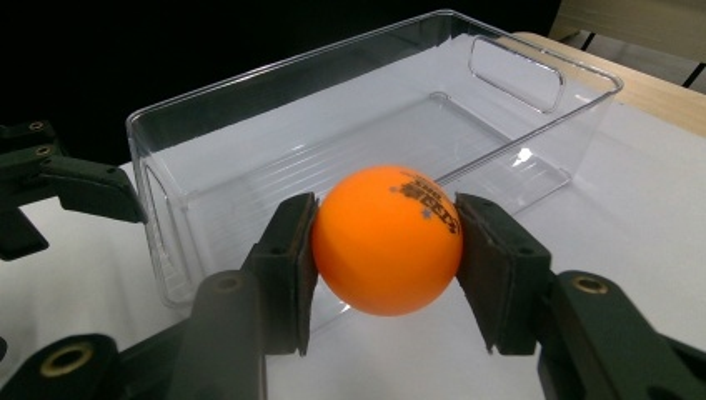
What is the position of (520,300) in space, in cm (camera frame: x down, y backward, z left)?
(2.0, -7.1, -3.3)

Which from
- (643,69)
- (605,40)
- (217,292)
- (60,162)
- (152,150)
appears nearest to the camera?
(217,292)

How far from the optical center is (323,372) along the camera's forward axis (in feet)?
0.602

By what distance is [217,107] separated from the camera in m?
0.245

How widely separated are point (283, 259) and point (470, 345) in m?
0.151

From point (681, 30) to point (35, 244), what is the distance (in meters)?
1.632

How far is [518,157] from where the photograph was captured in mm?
181

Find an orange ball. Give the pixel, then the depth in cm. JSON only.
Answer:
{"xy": [387, 240], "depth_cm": 7.7}

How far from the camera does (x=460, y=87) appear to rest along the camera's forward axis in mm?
319

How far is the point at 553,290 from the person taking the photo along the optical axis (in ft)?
0.220

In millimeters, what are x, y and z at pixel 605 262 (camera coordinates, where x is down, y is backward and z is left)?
(37, -210, -148)

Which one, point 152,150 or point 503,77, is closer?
point 152,150

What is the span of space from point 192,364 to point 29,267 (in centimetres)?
28.2

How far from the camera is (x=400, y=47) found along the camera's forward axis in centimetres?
29.3

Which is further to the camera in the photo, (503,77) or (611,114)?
(611,114)

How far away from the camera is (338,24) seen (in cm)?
72.8

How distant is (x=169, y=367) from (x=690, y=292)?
9.82 inches

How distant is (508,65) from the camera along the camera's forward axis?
265 millimetres
